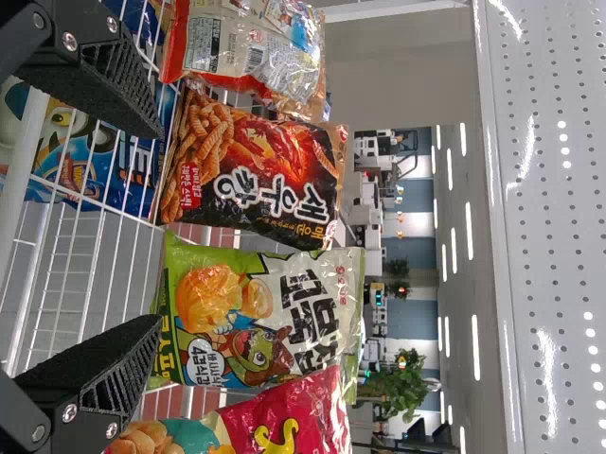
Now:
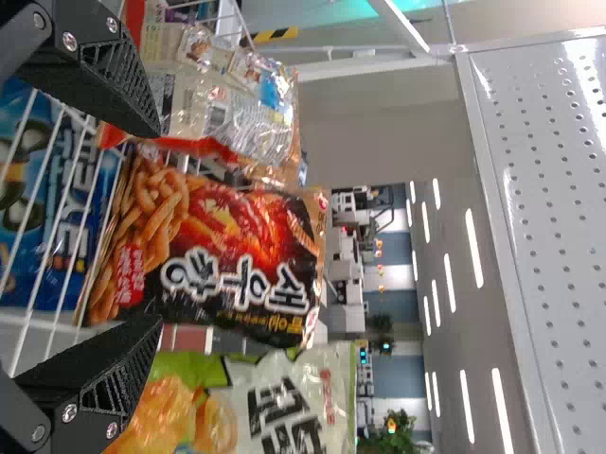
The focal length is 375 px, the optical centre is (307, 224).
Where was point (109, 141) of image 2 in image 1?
[168, 78]
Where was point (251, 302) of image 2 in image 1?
[283, 211]
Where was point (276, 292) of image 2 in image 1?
[303, 205]
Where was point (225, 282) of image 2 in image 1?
[263, 194]
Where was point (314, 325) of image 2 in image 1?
[333, 235]
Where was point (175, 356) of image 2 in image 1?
[224, 251]
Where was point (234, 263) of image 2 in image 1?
[270, 180]
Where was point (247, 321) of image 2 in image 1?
[280, 225]
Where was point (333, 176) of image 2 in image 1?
[357, 118]
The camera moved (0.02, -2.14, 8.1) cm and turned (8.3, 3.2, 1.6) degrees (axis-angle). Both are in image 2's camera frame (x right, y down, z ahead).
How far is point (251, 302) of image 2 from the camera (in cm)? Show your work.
In image 1: (283, 211)
Lens distortion: small
Without the rotation = (283, 211) rotated by (-8.3, -3.2, -1.6) degrees = (262, 267)
Parallax in y = 267 - 302 = -35 px
Pixels from centre = 267 - 224 = 43 px
Depth = (focal length · move down - pixels from centre · move ahead) / parallax = (375 · (-2.14) - 43 · 8.1) / (-35) = (-802.5 - 348.3) / (-35) = -1150.8 / (-35) = 32.9 cm
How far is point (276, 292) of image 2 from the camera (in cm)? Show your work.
In image 1: (303, 205)
Lens distortion: small
Without the rotation = (303, 205) rotated by (-8.3, -3.2, -1.6) degrees = (282, 260)
Parallax in y = 260 - 292 = -32 px
Pixels from centre = 260 - 224 = 36 px
Depth = (focal length · move down - pixels from centre · move ahead) / parallax = (375 · (-2.14) - 36 · 8.1) / (-32) = (-802.5 - 291.6) / (-32) = -1094.1 / (-32) = 34.2 cm
